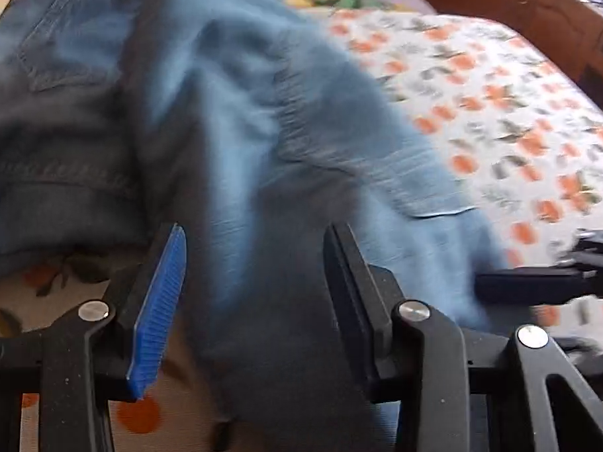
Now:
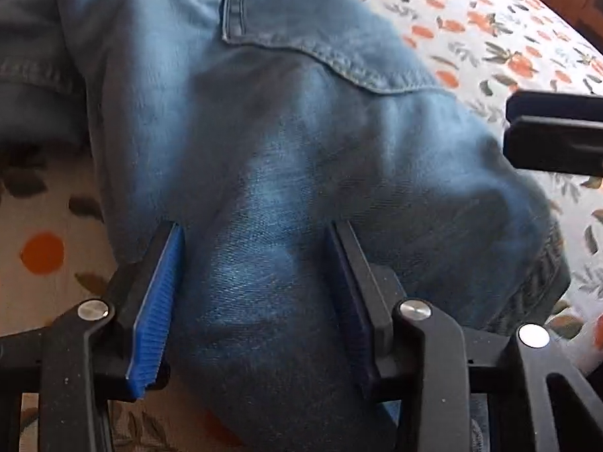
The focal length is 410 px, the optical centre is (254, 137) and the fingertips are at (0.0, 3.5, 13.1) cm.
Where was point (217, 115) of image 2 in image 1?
[279, 229]
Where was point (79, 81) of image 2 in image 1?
[143, 186]
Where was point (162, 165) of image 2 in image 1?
[232, 279]
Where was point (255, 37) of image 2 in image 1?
[311, 155]
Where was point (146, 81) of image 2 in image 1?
[216, 204]
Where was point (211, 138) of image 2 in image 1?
[273, 249]
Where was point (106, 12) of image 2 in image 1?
[178, 132]
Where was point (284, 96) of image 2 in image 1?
[340, 214]
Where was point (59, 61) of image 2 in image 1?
[125, 166]
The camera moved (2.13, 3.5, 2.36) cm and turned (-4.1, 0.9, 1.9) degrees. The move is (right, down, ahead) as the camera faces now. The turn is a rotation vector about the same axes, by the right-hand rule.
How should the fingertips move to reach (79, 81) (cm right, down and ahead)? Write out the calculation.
Match in image 1: (143, 186)
Lens distortion: too large to triangulate
Estimated depth ≈ 16.4 cm
Right of the camera ≈ -7.6 cm
Down from the camera ≈ -2.4 cm
From the fingertips = (right, down, depth) − fingertips = (-7.6, -2.4, 16.4) − (0.0, 3.5, 13.1) = (-7.6, -5.9, 3.3) cm
Between the fingers? no
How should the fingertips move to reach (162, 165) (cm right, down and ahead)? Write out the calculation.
Match in image 1: (232, 279)
Lens distortion: too large to triangulate
Estimated depth ≈ 12.1 cm
Right of the camera = (x − centre x) × depth ÷ focal length = (162 − 254) × 12.1 ÷ 410 = -2.7 cm
Down from the camera = (y − centre y) × depth ÷ focal length = (165 − 137) × 12.1 ÷ 410 = 0.8 cm
From the fingertips = (right, down, depth) − fingertips = (-2.7, 0.8, 12.1) − (0.0, 3.5, 13.1) = (-2.7, -2.7, -1.0) cm
Between the fingers? no
